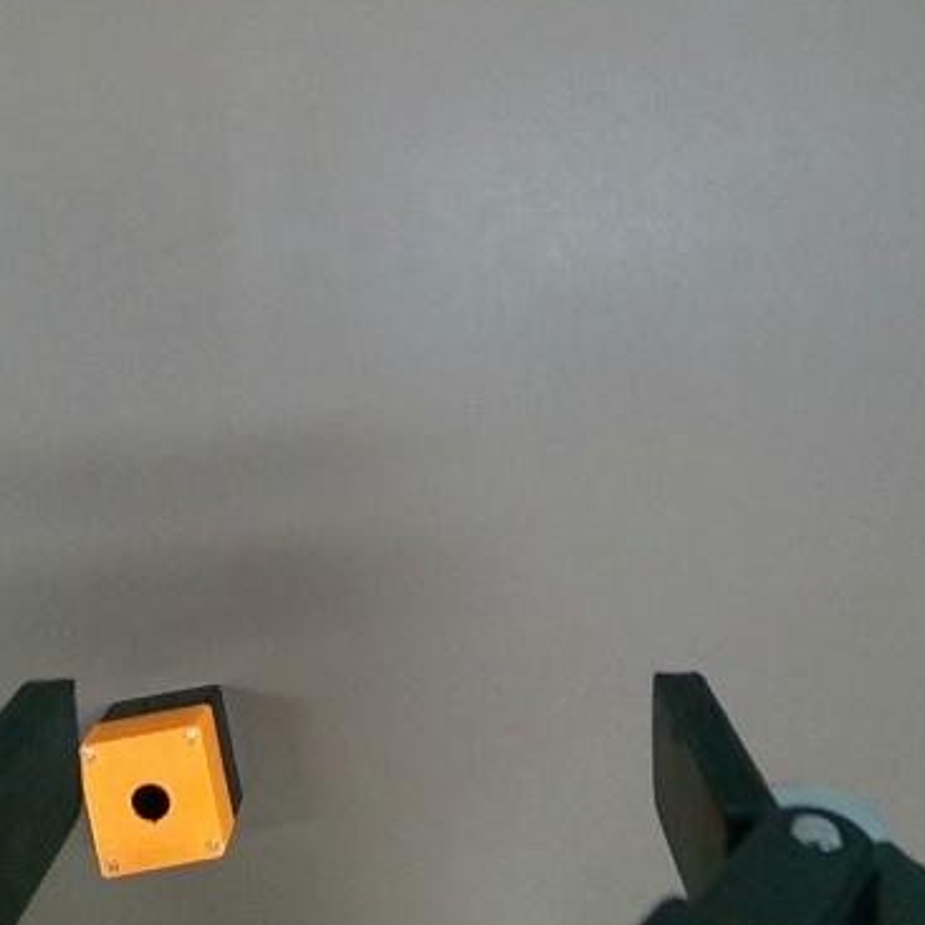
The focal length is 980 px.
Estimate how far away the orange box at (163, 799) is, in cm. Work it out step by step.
Physical span ≈ 9.8 cm
Opposite edges: (144, 697), (176, 866)
Apparent span = sqrt((176 - 144)^2 + (866 - 697)^2) = 172 px
Depth = focal length * physical span / apparent span = 980 * 9.8 / 172 = 55.8 cm
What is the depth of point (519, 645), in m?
0.61
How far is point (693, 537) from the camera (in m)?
0.61
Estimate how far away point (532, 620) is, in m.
0.61
